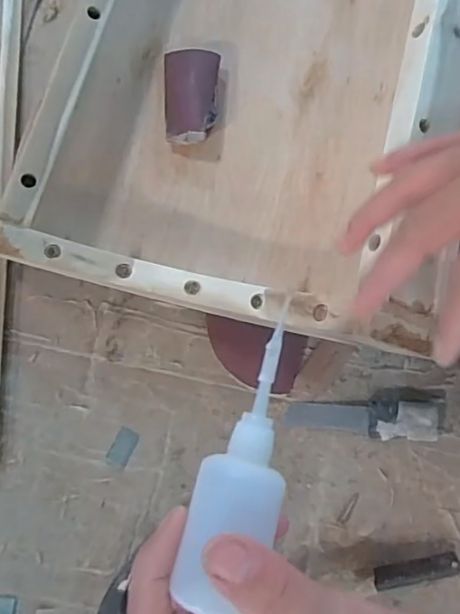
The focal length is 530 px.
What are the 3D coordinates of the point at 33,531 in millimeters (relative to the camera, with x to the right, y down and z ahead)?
(-130, 147, 401)

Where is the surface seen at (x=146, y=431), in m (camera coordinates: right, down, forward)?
(-0.057, 0.084, 0.402)

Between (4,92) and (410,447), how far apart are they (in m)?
0.416

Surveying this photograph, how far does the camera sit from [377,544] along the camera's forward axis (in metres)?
0.389

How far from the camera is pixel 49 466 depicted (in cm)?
40.4

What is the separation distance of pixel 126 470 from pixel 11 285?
0.527ft

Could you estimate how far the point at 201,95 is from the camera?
0.387 metres

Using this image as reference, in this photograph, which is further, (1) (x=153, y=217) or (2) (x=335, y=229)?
(1) (x=153, y=217)

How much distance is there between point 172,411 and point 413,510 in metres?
0.184

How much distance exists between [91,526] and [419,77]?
0.363 meters

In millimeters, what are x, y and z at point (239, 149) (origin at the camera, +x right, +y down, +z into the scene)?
(9, -124, 397)

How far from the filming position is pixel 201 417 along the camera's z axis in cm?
40.1

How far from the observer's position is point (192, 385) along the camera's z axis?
403mm

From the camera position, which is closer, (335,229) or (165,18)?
(335,229)

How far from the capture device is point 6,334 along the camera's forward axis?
414 millimetres

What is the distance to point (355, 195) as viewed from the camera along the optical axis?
0.344 meters

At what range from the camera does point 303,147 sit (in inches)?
14.81

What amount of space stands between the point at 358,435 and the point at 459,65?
25.9 centimetres

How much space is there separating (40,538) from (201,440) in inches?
4.89

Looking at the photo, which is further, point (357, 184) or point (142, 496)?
point (142, 496)

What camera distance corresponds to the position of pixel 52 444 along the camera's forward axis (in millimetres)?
405
